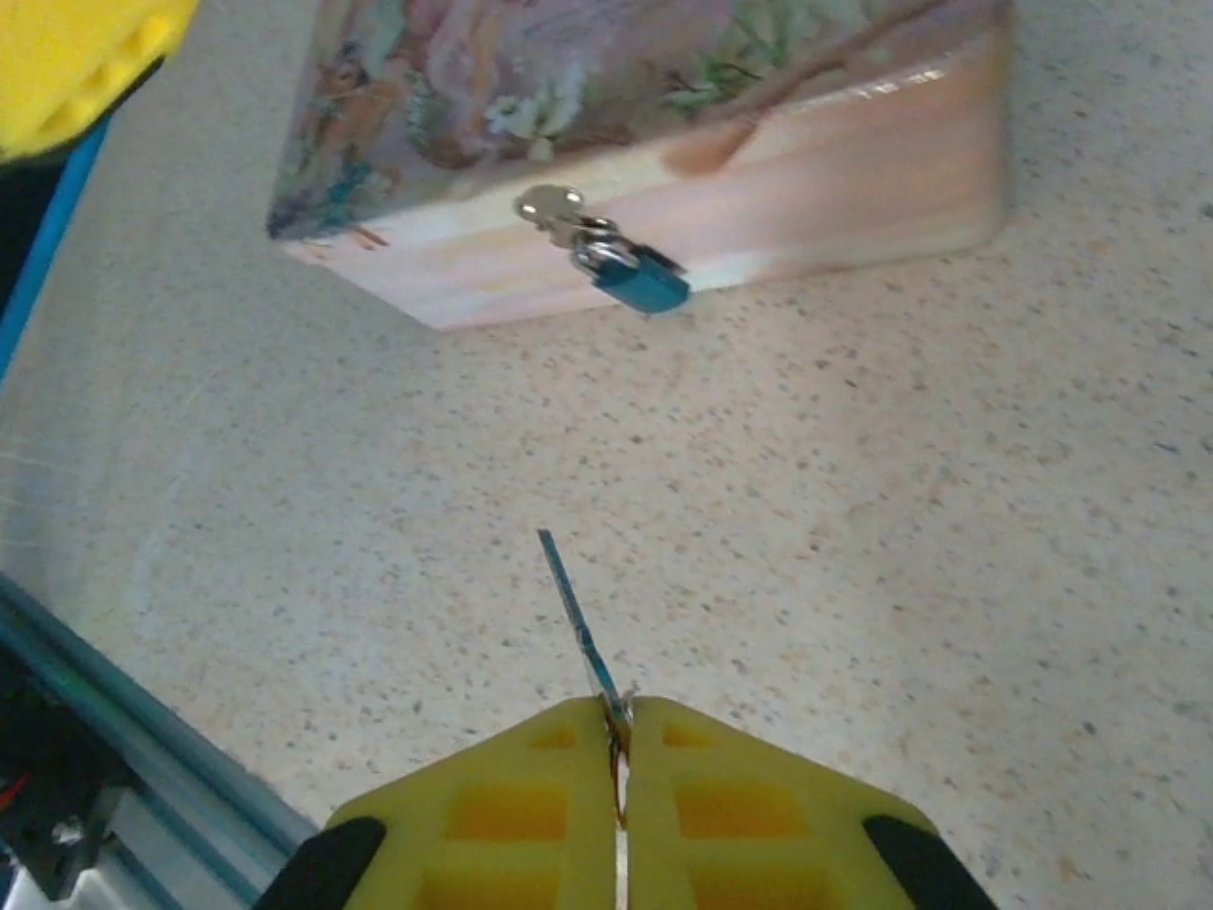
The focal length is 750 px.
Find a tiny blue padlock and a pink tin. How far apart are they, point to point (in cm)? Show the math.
Tiny blue padlock: at (645, 281), depth ≈ 24.8 cm
Pink tin: at (759, 181), depth ≈ 20.3 cm
Difference across the image ≈ 3.4 cm
Depth difference = 24.8 - 20.3 = 4.5 cm
Straight-line distance = √(difference across the image² + depth difference²) = √(3.4² + 4.5²) = 5.6 cm
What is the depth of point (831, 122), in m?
0.178
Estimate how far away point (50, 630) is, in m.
0.444
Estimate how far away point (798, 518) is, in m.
0.238
